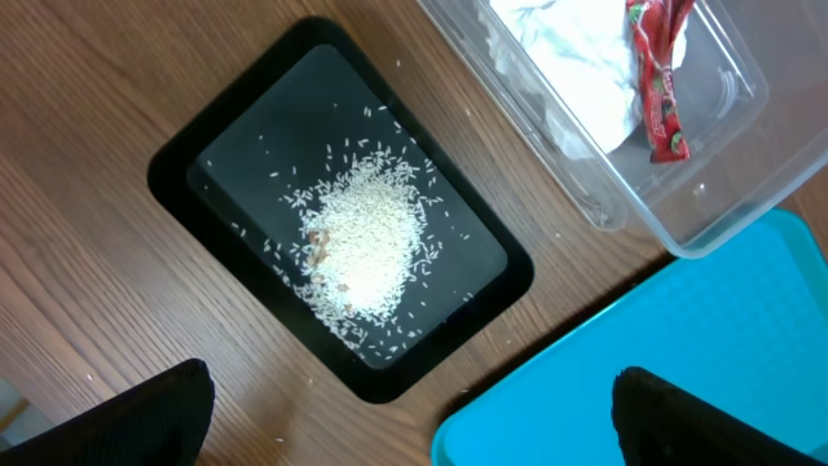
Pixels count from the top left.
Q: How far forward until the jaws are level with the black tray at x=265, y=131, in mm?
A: 277
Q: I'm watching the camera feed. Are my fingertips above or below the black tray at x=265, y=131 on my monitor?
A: below
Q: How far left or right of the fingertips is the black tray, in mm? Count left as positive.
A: +124
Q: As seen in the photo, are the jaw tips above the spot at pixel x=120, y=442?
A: yes
